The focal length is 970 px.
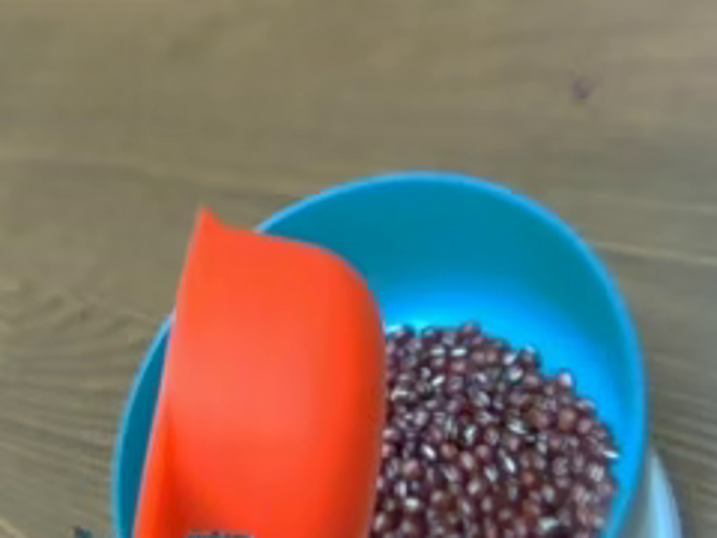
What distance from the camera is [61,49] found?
2.263 feet

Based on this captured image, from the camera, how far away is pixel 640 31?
0.457 m

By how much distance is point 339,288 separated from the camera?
0.435ft

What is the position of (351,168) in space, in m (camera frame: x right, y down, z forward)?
(-0.005, -0.050, 0.493)

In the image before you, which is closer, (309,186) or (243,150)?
(309,186)

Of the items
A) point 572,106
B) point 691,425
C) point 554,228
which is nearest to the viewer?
point 554,228

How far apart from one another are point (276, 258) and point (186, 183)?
16.57 inches

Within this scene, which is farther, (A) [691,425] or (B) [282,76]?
(B) [282,76]

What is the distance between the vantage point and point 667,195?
40.7cm

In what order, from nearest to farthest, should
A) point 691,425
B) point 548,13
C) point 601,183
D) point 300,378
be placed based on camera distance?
point 300,378 → point 691,425 → point 601,183 → point 548,13

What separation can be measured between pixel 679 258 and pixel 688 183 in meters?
0.034

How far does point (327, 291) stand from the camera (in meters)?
0.131

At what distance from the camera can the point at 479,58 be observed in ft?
1.619

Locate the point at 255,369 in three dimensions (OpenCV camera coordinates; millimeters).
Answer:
(-13, 12, 117)

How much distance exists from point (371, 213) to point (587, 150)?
137 mm

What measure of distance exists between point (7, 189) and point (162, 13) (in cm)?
16.1

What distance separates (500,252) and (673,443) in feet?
0.302

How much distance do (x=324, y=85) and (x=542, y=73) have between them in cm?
12.2

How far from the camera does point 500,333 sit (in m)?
0.352

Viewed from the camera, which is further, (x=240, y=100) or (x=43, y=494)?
(x=240, y=100)

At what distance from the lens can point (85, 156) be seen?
60.3 centimetres

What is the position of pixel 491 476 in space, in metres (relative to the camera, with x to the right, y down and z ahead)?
(0.040, 0.065, 0.320)

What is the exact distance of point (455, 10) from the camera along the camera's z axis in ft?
1.701
